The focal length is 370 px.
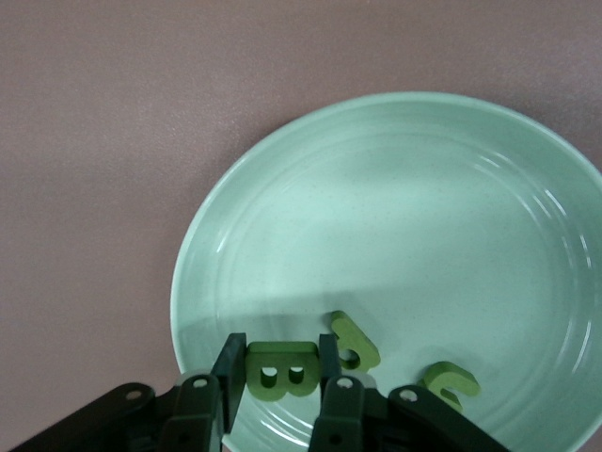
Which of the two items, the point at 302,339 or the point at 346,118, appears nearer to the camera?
the point at 346,118

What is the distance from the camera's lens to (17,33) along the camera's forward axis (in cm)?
16.3

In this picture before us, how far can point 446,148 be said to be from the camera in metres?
0.156

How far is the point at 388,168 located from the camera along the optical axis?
162mm

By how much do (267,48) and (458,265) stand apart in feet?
0.431

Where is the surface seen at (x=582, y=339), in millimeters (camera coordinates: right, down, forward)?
(128, 50, 166)

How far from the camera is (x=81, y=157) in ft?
0.572

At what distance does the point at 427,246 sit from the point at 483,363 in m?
0.069

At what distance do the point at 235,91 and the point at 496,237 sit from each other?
136mm

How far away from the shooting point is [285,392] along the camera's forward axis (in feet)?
0.472

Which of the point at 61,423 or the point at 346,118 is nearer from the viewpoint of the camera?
the point at 61,423

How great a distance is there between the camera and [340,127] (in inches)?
5.87

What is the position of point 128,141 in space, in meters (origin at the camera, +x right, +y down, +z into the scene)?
(-0.083, -0.042, 0.171)

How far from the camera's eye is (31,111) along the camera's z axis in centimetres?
17.1

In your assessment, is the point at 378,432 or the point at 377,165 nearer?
the point at 378,432

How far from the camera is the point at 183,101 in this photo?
16.6 centimetres

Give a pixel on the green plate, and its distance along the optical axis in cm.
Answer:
(395, 189), 16.5 cm

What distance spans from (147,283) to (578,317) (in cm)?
20.9
